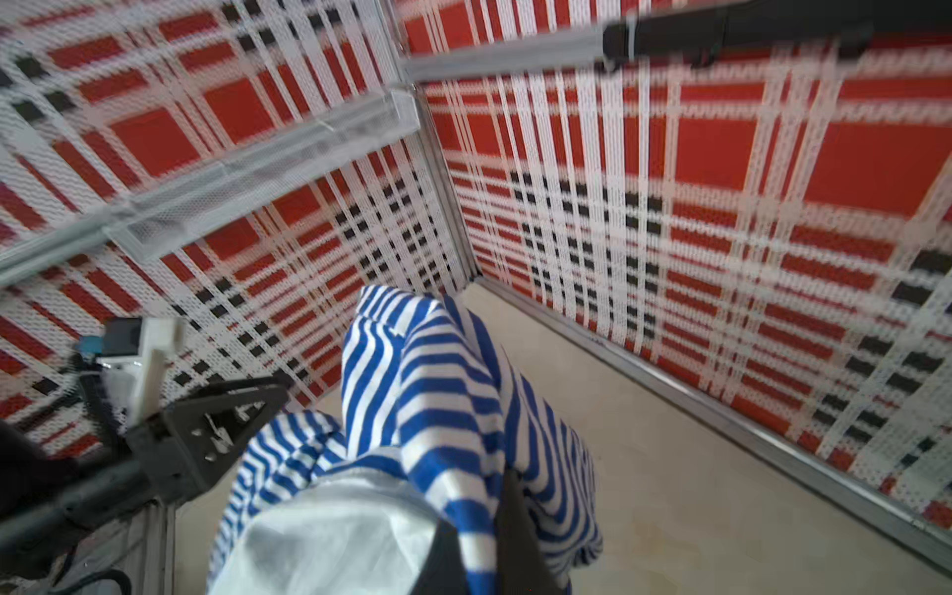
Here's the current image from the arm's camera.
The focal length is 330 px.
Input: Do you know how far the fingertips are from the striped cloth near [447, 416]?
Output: 25 mm
